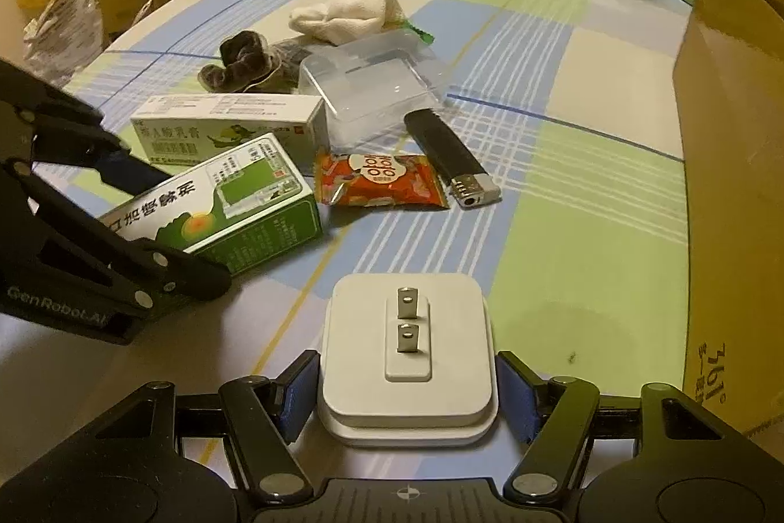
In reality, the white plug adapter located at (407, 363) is 2.0 in wide.
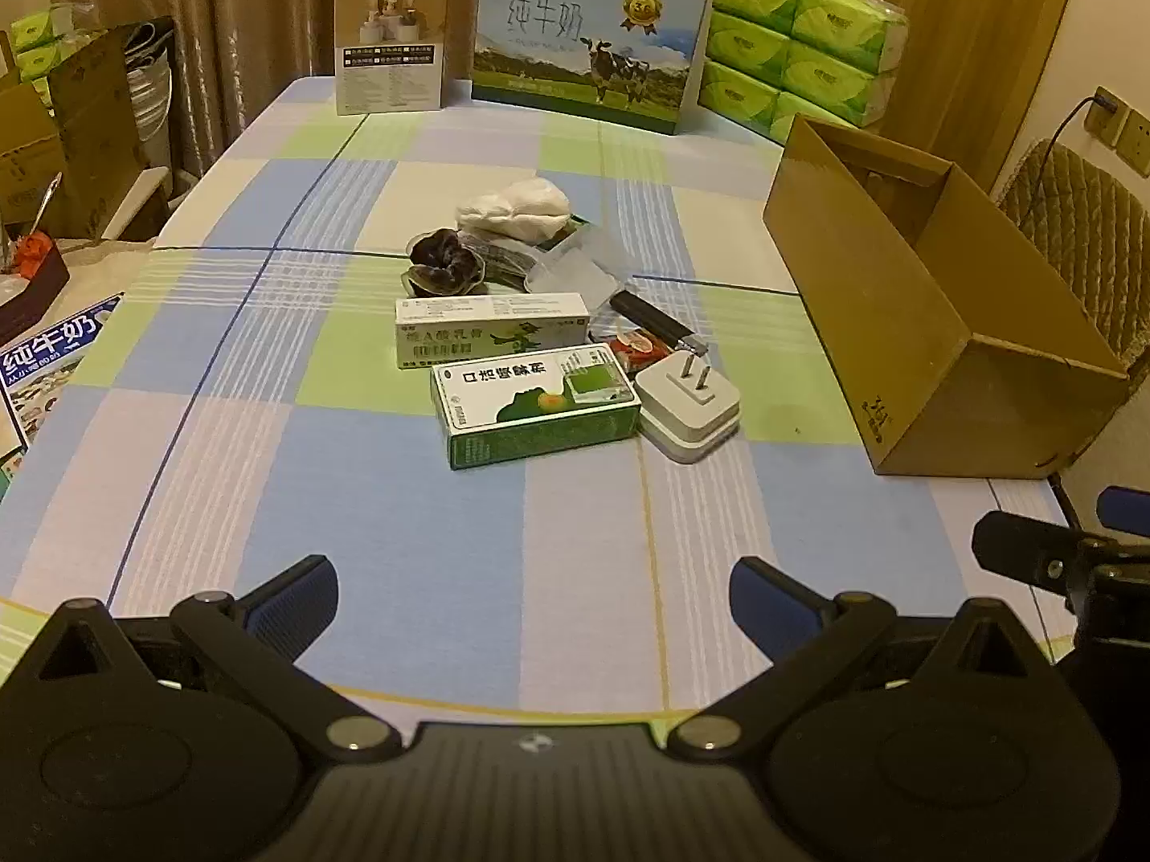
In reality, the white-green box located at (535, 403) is 2.5 in wide.
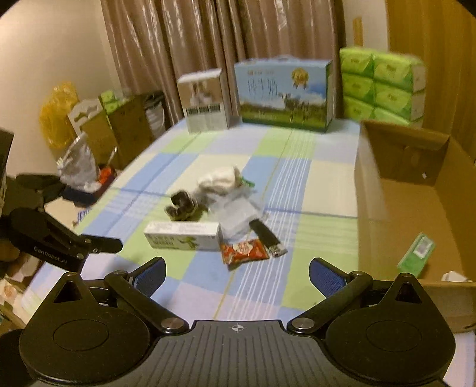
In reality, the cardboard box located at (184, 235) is 1.8 in wide.
